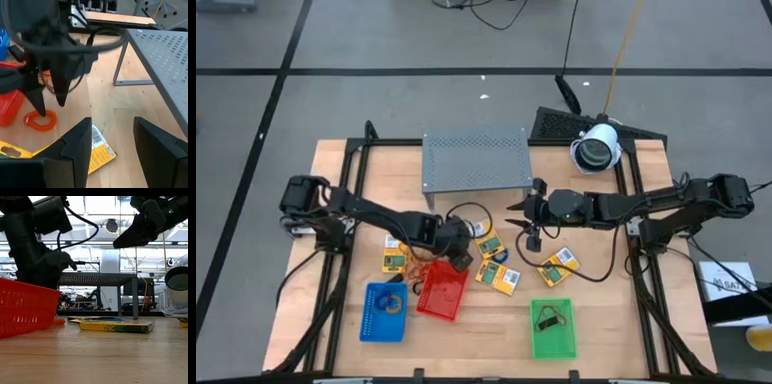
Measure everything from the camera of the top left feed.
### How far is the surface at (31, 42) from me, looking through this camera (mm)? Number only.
217

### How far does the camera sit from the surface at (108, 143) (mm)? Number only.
287

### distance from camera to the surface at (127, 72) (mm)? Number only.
447

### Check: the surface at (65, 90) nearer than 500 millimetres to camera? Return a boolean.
True

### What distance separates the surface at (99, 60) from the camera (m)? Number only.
0.465

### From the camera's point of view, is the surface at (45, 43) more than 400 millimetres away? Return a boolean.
False

